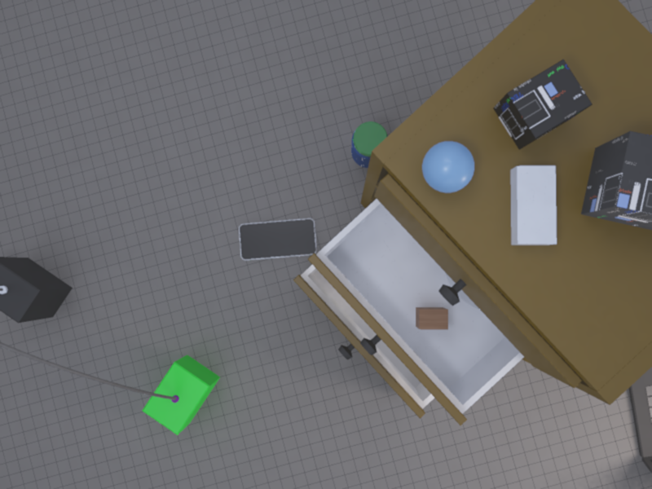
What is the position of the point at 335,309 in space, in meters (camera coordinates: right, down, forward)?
(0.015, 0.105, 0.952)

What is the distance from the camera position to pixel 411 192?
60.0 cm

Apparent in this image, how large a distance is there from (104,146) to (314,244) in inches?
17.19

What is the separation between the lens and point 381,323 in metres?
0.794

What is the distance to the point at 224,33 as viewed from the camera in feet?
3.634

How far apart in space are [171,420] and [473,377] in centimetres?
50.9

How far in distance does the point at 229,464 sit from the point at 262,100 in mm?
675

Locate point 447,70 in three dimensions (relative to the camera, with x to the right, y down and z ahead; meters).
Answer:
(0.226, -0.323, 1.090)

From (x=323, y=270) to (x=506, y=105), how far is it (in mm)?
322

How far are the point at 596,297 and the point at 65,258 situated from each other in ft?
3.003

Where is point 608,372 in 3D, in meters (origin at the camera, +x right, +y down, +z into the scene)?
(0.281, 0.127, 0.585)

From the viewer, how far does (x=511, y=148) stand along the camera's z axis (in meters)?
0.597

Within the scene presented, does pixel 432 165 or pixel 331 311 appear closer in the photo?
pixel 432 165

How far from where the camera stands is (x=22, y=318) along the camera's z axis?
982 mm

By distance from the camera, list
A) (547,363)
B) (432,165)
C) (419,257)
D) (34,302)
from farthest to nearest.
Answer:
(34,302)
(419,257)
(547,363)
(432,165)

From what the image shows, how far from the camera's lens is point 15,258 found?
1049 mm

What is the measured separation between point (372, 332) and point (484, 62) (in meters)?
0.575

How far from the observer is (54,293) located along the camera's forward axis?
1.038 metres

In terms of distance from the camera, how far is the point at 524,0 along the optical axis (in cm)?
109.1

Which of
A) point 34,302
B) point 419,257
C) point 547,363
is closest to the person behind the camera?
point 547,363

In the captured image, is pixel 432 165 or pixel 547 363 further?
pixel 547 363

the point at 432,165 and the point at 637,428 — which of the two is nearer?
the point at 432,165

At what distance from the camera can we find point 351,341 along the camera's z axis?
3.032ft
